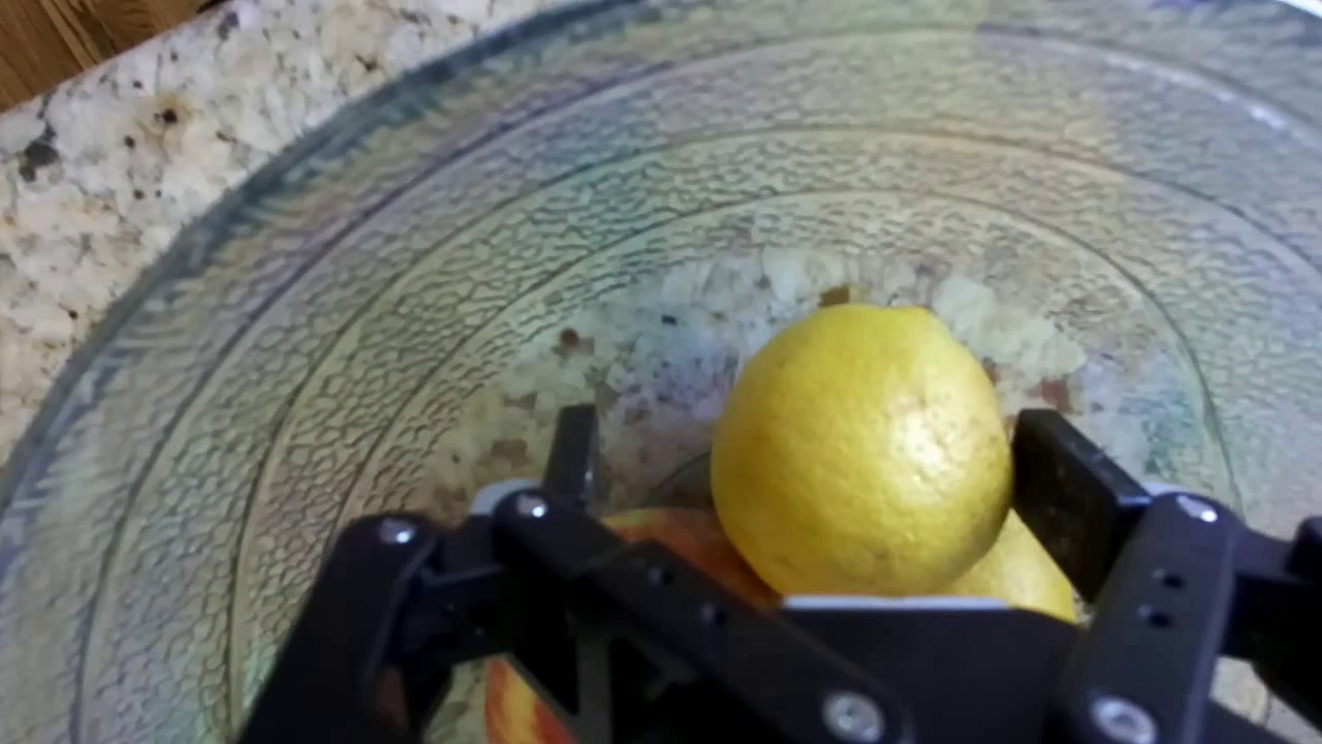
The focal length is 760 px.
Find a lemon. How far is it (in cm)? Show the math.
Position in the image: (860, 447)
Opposite edges: (713, 448), (1008, 451)
Size in the image = √((1008 - 713)² + (451 - 448)²) = 295 px
True size ≈ 5.7 cm
Depth = focal length · true size / size in the image = 760 · 5.7 / 295 = 14.7 cm
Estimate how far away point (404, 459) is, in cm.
20.7
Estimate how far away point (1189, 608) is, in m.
0.088
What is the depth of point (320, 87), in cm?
18.1
